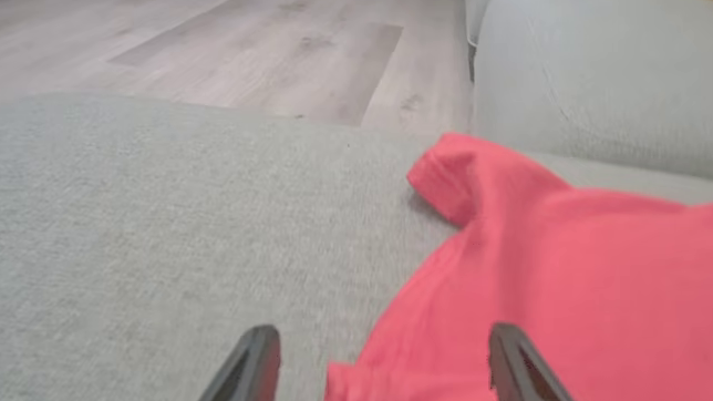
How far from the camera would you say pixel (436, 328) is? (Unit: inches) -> 6.6 in
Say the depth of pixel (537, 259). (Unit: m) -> 0.219 m
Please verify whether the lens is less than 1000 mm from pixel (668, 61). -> yes
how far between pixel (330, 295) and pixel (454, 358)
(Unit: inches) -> 2.3 in
